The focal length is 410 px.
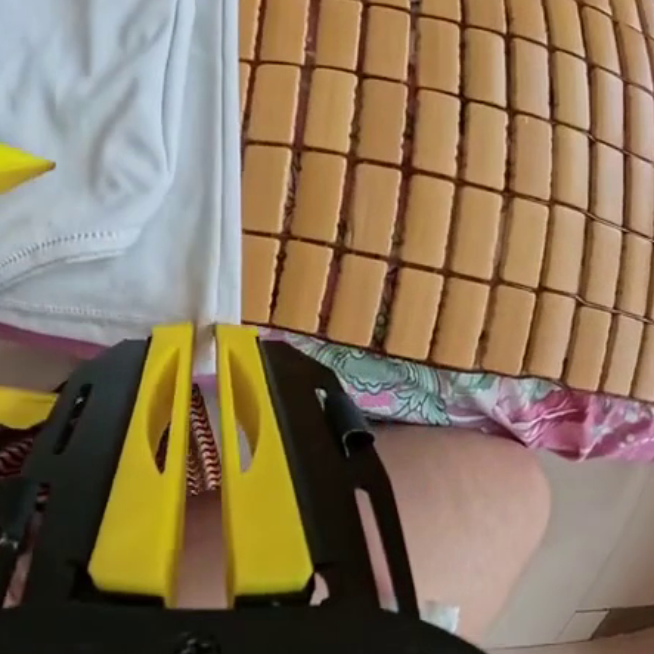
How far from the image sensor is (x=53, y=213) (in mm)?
139

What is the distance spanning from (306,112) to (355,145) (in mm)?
23

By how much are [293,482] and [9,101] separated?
0.20 metres

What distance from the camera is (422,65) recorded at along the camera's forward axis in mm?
154

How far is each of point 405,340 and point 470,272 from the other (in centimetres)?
3.8

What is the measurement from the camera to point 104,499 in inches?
2.38

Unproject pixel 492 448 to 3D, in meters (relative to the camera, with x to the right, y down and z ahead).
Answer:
(0.083, 0.057, 0.197)

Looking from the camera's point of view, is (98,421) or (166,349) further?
(166,349)

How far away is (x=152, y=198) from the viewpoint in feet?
0.46

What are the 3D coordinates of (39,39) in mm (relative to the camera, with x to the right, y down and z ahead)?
(-120, -136, 130)

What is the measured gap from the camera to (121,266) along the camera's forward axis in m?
0.15

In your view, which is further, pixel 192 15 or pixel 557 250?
pixel 557 250

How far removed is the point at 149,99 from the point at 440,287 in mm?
133

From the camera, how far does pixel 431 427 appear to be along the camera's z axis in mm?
205

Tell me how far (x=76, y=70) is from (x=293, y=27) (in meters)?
0.09

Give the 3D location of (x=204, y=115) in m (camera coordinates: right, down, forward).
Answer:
(-0.043, -0.081, 0.141)

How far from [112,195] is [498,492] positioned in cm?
21.2

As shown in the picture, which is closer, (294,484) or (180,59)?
(294,484)

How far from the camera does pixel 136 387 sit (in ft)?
0.28

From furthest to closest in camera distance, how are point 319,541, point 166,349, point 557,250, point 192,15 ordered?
point 557,250 > point 192,15 > point 166,349 > point 319,541

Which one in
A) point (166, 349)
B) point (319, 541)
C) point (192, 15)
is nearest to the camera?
point (319, 541)

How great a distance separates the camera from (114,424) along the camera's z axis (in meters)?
0.07

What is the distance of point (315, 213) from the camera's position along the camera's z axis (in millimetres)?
159
